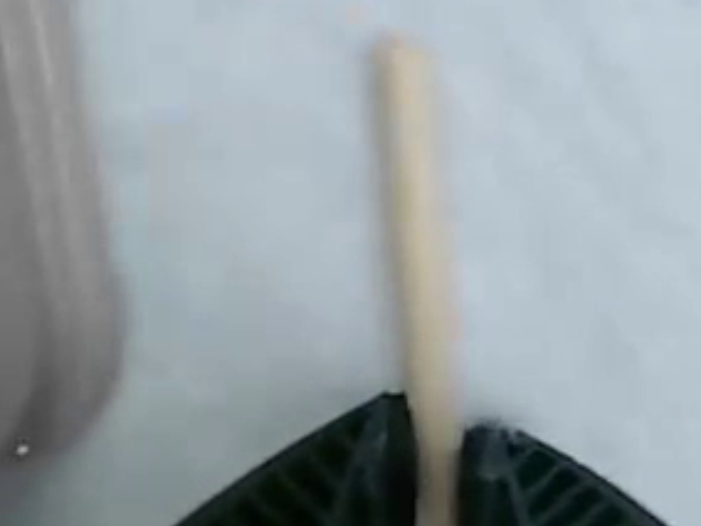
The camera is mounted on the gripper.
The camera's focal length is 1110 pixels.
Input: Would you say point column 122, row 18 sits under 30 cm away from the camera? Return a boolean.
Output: true
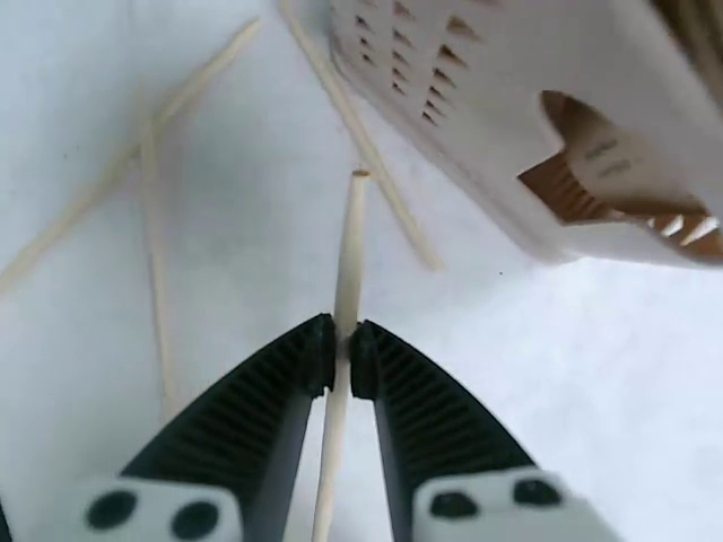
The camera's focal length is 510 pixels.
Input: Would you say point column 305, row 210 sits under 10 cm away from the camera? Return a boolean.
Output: false
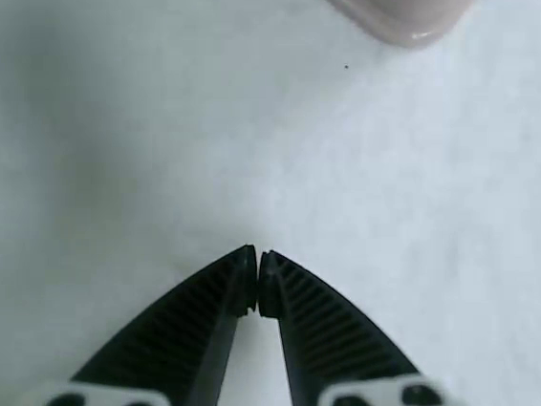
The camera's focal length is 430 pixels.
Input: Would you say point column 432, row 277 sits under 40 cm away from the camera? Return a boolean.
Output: true
